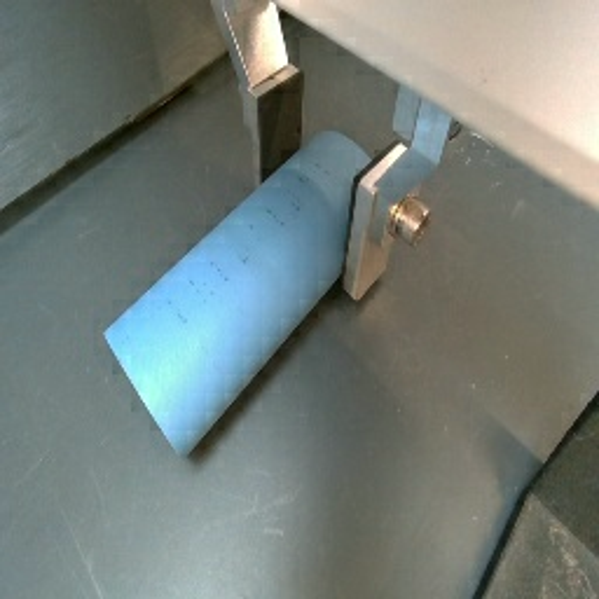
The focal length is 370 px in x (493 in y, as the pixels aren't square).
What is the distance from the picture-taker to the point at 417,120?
0.105m

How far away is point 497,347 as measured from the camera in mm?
132

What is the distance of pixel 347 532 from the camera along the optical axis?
0.109 m

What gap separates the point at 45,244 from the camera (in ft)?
0.533

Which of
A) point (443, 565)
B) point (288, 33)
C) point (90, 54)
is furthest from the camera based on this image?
point (288, 33)

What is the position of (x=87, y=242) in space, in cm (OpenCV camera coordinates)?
(-9.1, -2.0, 16.2)

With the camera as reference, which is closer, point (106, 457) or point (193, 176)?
point (106, 457)

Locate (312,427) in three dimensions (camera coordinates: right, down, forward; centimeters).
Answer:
(0.7, 3.1, 12.3)

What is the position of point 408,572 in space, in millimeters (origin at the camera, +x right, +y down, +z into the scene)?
(33, 58, 104)

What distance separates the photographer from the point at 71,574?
0.352 feet

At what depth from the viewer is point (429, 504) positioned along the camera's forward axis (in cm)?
11.1

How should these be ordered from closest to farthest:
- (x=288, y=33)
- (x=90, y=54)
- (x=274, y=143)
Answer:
1. (x=274, y=143)
2. (x=90, y=54)
3. (x=288, y=33)

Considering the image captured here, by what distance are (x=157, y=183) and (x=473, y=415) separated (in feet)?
0.506

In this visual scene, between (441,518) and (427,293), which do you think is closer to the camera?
(441,518)

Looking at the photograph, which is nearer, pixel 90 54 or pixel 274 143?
pixel 274 143

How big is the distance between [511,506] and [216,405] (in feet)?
0.309

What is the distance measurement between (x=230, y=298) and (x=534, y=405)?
106 millimetres

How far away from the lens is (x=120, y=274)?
0.504 ft

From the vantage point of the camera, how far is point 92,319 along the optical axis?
0.145 meters

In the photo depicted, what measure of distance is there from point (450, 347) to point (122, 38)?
187 mm

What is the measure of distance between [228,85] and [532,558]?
0.680 ft

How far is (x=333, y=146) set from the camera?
0.149 metres
